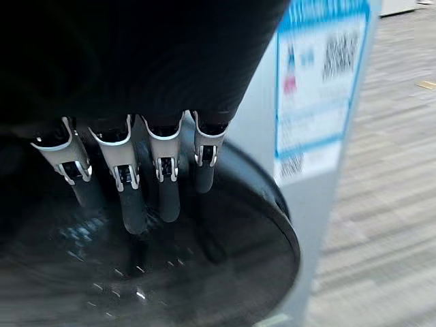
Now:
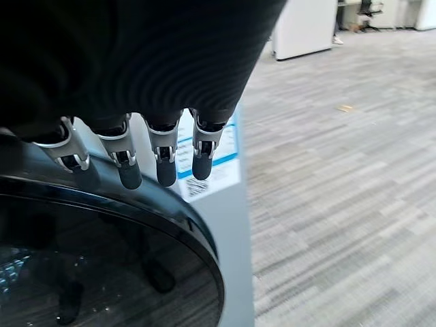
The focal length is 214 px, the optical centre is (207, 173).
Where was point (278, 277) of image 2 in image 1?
[330, 266]
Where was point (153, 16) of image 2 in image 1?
on the gripper
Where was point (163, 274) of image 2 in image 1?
moved
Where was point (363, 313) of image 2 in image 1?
[422, 313]
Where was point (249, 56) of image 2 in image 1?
on the gripper
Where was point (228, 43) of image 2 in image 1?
on the gripper
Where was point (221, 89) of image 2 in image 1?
on the gripper
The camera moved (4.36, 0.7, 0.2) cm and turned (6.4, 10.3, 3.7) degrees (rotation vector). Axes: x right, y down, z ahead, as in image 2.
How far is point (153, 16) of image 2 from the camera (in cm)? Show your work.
Same point in image 1: it moves with the camera, so can't triangulate
Depth by eye ≈ 3.9 cm
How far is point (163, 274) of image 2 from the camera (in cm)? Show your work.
Same point in image 1: it moved, so can't triangulate
Depth by eye ≈ 12.9 cm
